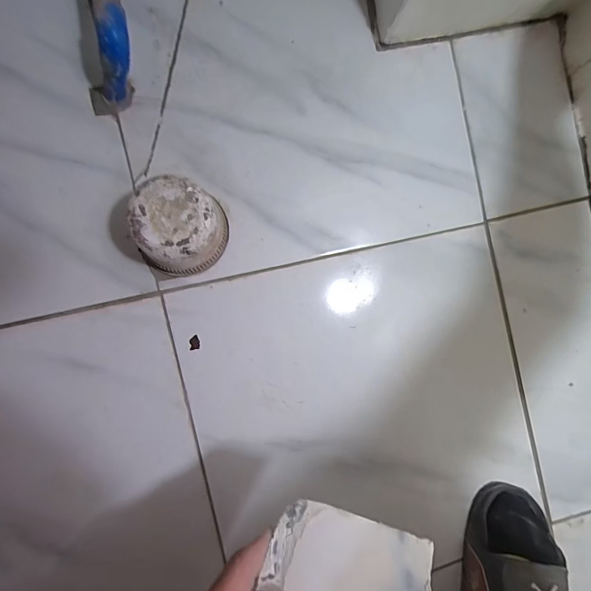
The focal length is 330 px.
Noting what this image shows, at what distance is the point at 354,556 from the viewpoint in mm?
198

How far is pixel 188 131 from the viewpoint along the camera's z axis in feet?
1.17

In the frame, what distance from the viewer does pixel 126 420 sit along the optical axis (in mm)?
356

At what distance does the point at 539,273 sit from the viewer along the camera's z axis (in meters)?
0.42

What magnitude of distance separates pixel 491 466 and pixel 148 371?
430 millimetres

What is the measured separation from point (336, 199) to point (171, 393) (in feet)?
0.93

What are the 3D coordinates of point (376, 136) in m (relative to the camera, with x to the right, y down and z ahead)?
(0.095, -0.186, 0.389)

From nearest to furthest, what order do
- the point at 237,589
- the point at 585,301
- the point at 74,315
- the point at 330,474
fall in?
1. the point at 237,589
2. the point at 74,315
3. the point at 330,474
4. the point at 585,301

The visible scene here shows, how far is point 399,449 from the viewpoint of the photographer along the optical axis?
40.0cm

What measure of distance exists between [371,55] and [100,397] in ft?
1.61

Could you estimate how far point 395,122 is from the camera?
39.3 centimetres

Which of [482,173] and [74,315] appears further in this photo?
[482,173]

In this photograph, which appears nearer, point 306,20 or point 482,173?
point 306,20

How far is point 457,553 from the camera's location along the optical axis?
0.40m

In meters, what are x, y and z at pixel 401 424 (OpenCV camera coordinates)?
(0.129, 0.155, 0.402)

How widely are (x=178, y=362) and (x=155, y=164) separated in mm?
212

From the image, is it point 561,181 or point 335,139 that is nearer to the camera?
point 335,139

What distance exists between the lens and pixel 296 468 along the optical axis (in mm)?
378

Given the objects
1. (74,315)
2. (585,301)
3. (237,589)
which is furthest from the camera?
(585,301)

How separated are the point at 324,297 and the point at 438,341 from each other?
0.507 ft

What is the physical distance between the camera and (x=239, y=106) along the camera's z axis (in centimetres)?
36.4

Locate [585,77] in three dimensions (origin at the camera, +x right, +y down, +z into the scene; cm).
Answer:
(34.5, -26.0, 39.6)

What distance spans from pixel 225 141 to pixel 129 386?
284 millimetres
